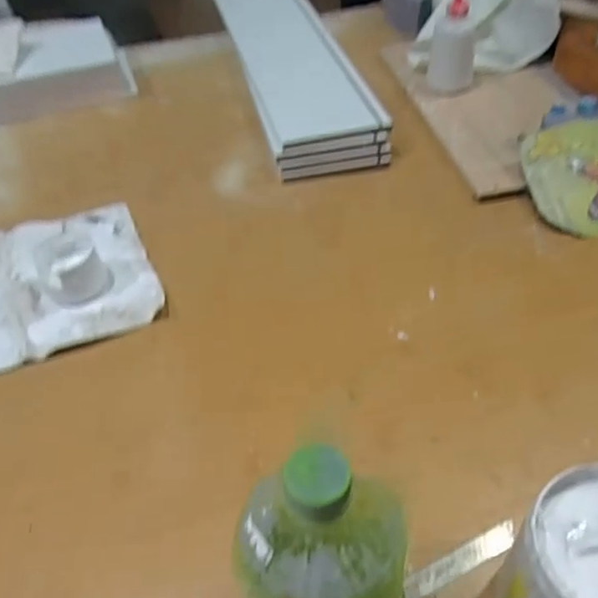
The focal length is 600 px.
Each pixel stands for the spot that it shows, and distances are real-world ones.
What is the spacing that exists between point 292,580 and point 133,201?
565 millimetres

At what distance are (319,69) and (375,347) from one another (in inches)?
18.33

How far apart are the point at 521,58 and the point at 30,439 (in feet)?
2.724

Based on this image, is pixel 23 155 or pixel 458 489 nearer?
pixel 458 489

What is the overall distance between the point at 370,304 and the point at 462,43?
447 mm

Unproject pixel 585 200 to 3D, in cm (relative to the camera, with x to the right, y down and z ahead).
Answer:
(32.9, -11.3, 68.3)

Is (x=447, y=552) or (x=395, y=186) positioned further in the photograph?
(x=395, y=186)

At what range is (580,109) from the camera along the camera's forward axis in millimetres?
794

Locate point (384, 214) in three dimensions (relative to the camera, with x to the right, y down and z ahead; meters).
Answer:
(0.101, -0.100, 0.709)

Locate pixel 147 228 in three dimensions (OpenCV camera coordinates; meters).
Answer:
(-0.174, -0.080, 0.697)

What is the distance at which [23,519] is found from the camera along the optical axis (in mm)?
473

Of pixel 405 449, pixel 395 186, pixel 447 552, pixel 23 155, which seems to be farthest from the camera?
pixel 23 155

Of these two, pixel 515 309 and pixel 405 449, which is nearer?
pixel 405 449

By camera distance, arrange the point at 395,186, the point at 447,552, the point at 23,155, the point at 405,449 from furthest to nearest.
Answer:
the point at 23,155 > the point at 395,186 > the point at 405,449 > the point at 447,552

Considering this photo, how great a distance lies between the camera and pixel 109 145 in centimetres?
85.1

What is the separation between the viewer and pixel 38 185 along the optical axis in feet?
2.645

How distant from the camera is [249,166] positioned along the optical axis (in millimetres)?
770

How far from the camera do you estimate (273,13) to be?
0.981 metres

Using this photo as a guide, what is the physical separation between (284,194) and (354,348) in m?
0.252

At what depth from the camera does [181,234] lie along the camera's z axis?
68.3 cm

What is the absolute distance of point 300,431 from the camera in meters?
0.512

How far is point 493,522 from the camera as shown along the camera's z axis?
1.463 ft

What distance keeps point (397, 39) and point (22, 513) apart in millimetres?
862
